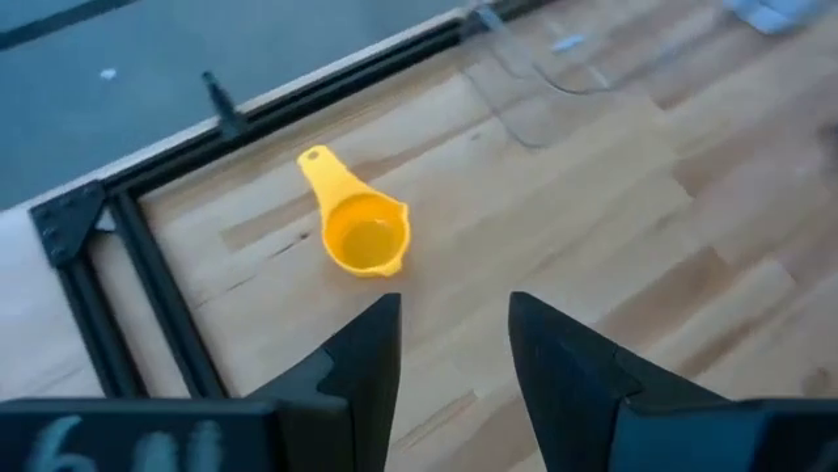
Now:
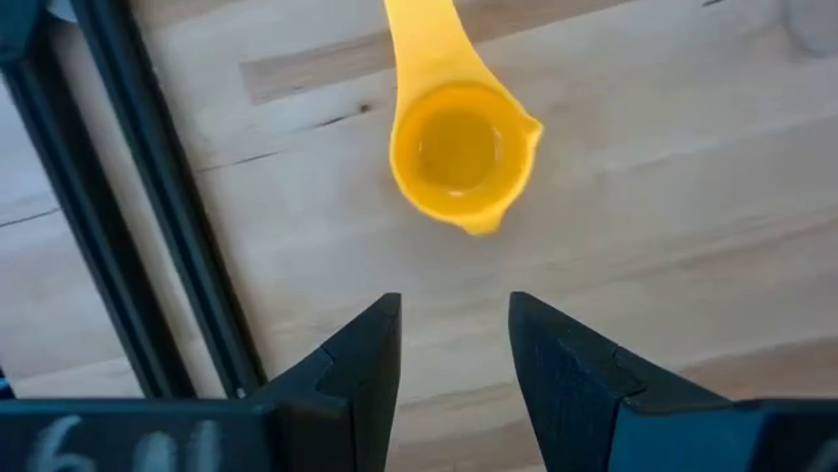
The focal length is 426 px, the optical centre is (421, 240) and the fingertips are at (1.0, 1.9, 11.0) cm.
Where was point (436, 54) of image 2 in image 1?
[338, 182]
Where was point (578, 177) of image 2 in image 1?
[446, 238]
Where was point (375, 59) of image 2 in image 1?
[305, 207]
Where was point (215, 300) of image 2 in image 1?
[211, 390]
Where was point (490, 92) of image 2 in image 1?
[372, 196]
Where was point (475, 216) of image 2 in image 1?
[387, 263]
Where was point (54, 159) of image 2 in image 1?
[92, 331]
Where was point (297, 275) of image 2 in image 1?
[274, 361]
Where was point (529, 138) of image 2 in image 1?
[402, 213]
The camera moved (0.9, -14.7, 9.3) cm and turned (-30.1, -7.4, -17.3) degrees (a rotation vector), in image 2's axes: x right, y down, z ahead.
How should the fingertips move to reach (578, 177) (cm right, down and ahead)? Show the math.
Same point in image 1: (446, 238)
Lens distortion: small
Without the rotation = (446, 238) rotated by (30.1, 7.4, 17.3) degrees = (548, 11)
Shift in y = 11 − 177 = -166 px
Pixels from centre = 11 − 240 = -229 px
Depth = (focal length × move down − pixels from centre × move ahead) ÷ shift = (426 × (-14.7) − (-229) × 9.3) ÷ (-166) = (-6262.2 − (-2129.7)) ÷ (-166) = -4132.5 ÷ (-166) = 24.9 cm
Right of the camera = (x − centre x) × depth ÷ focal length = (578 − 421) × 24.9 ÷ 426 = 9.2 cm
Down from the camera = (y − centre y) × depth ÷ focal length = (177 − 240) × 24.9 ÷ 426 = -3.7 cm
Offset = (right, down, depth) − fingertips = (9.2, -3.7, 24.9) − (1.0, 1.9, 11.0) = (8.2, -5.6, 13.9) cm
If I closed now, would that point be between the fingertips? no
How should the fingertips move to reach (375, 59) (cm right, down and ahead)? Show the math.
Same point in image 1: (305, 207)
Lens distortion: small
Without the rotation = (305, 207) rotated by (30.1, 7.4, 17.3) degrees = (400, -80)
Shift in y = -80 − 59 = -139 px
Pixels from centre = -80 − 240 = -320 px
Depth = (focal length × move down − pixels from centre × move ahead) ÷ shift = (426 × (-14.7) − (-320) × 9.3) ÷ (-139) = (-6262.2 − (-2976)) ÷ (-139) = -3286.2 ÷ (-139) = 23.6 cm
Right of the camera = (x − centre x) × depth ÷ focal length = (375 − 421) × 23.6 ÷ 426 = -2.5 cm
Down from the camera = (y − centre y) × depth ÷ focal length = (59 − 240) × 23.6 ÷ 426 = -10.0 cm
Offset = (right, down, depth) − fingertips = (-2.5, -10.0, 23.6) − (1.0, 1.9, 11.0) = (-3.5, -11.9, 12.6) cm
If I closed now, would that point be between the fingertips? no
